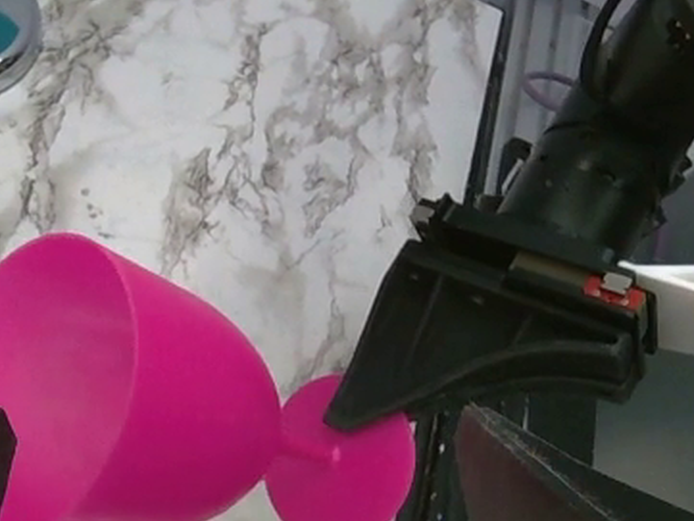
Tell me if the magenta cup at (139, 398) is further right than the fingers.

No

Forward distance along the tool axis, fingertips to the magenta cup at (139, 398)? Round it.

Approx. 0.02m

